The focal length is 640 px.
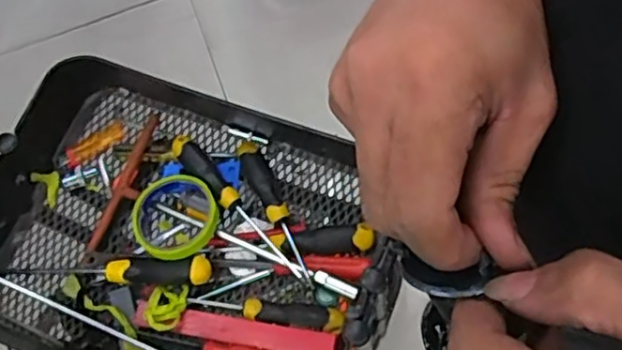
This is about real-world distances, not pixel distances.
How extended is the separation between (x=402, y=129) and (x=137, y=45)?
162.9 centimetres

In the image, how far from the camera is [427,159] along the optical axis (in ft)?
0.626

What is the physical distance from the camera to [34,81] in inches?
64.79

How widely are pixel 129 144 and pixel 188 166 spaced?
9.8cm

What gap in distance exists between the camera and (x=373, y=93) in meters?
0.201

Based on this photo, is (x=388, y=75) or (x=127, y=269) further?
(x=127, y=269)

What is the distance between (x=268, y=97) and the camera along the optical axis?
1577 mm

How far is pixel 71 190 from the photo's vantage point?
2.510 ft

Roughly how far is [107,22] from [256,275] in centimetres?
119.4

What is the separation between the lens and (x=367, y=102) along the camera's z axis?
0.670 feet

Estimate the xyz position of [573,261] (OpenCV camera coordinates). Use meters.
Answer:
(0.082, 0.027, 0.199)

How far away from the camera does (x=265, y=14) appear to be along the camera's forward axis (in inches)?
63.74

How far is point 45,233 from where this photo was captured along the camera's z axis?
29.97 inches

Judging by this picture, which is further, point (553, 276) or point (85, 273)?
point (85, 273)

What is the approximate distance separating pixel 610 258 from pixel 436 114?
6.8 centimetres

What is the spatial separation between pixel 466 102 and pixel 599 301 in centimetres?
7.0

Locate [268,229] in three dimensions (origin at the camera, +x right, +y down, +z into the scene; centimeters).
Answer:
(-4.5, 5.8, 70.8)

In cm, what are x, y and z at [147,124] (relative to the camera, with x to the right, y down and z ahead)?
(-19.1, -6.1, 75.5)

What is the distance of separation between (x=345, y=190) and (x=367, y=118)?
1.714 ft

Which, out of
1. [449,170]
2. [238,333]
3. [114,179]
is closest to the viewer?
[449,170]

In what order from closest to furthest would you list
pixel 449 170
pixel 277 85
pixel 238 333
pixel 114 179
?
pixel 449 170 < pixel 238 333 < pixel 114 179 < pixel 277 85

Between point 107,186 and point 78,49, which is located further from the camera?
point 78,49

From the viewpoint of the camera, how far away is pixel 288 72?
1.588m
